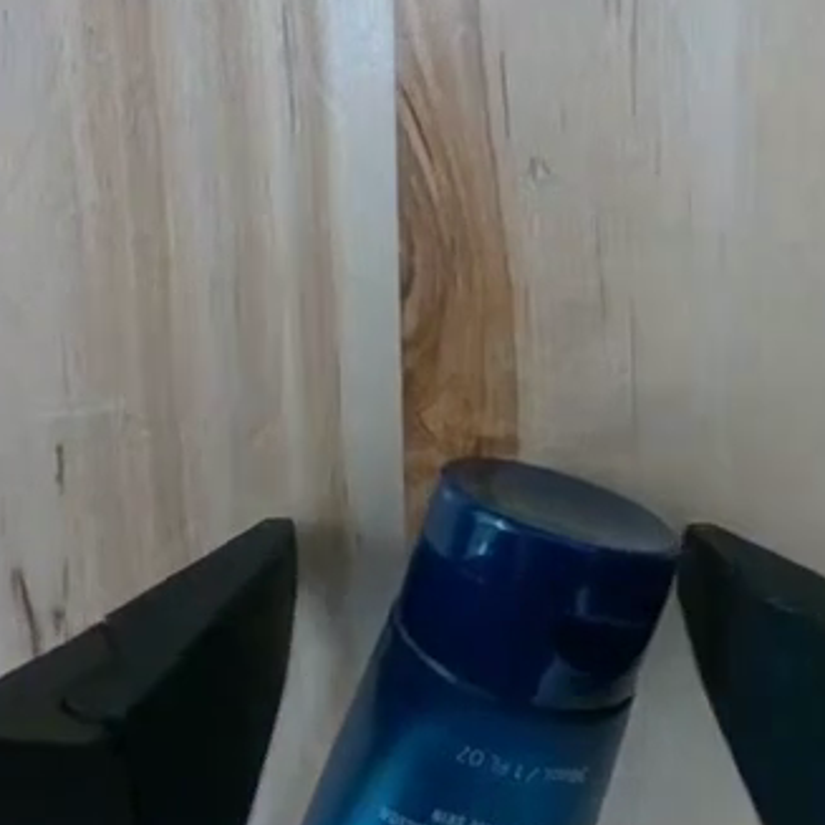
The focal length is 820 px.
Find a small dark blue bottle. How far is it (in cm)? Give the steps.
Location: (473, 755)
Endpoints: (373, 655), (616, 748)
Span in the image = sqrt((616 - 373)^2 + (748 - 655)^2) = 260 px
Physical span ≈ 3.1 cm
Depth = focal length * physical span / span in the image = 820 * 3.1 / 260 = 9.8 cm
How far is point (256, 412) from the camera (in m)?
0.110
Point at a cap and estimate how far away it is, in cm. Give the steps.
Location: (546, 558)
Endpoints: (418, 546), (652, 627)
Span in the image = sqrt((652 - 418)^2 + (627 - 546)^2) = 248 px
Physical span ≈ 2.8 cm
Depth = focal length * physical span / span in the image = 820 * 2.8 / 248 = 9.3 cm
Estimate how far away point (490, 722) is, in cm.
9.1
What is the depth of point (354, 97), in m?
0.106
